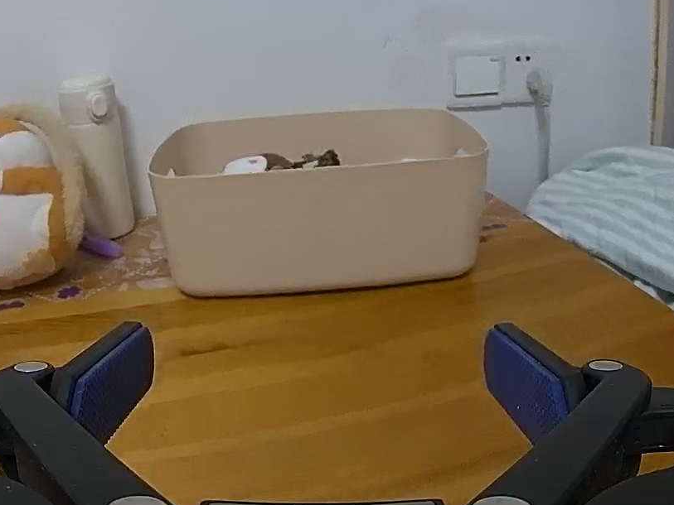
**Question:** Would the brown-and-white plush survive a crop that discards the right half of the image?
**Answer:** Yes

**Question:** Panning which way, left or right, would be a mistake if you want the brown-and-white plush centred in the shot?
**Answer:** Right

